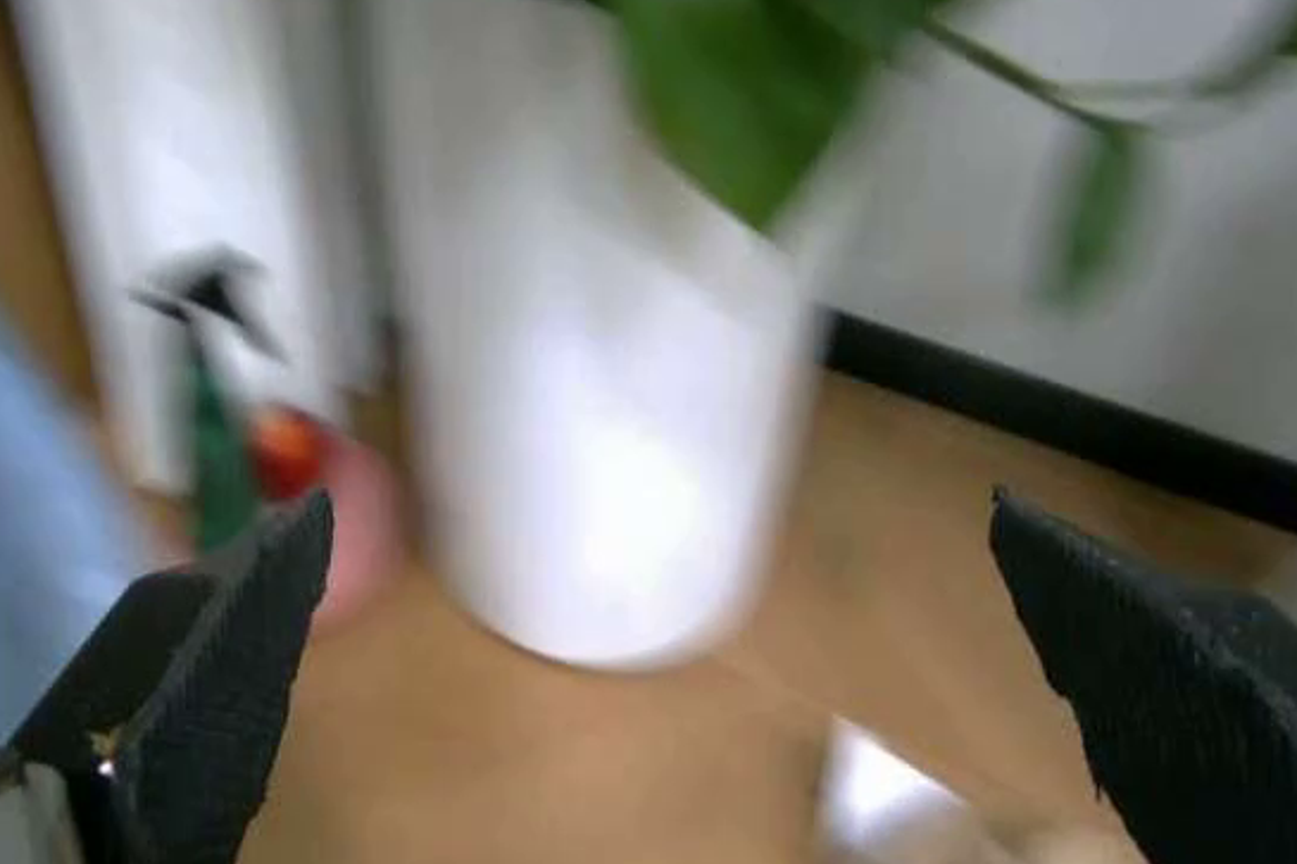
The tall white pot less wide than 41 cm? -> Yep
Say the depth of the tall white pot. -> 50.6 cm
